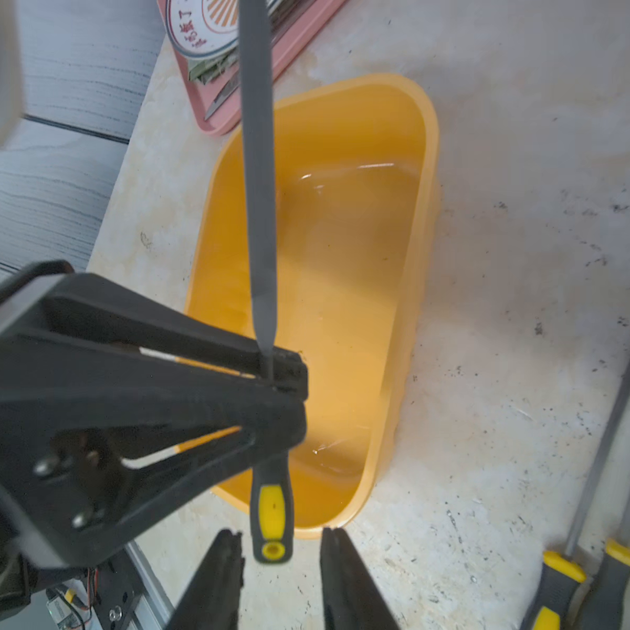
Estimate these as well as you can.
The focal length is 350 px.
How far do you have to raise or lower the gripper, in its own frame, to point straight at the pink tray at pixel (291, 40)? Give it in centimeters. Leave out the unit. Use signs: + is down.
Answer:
-16.2
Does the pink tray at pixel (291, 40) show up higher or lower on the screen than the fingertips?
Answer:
higher
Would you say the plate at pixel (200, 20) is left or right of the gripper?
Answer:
left
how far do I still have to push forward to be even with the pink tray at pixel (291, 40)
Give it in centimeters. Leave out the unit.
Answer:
33.1
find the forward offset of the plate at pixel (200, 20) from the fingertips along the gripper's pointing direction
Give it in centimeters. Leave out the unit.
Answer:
37.6
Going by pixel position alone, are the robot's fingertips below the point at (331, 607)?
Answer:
no
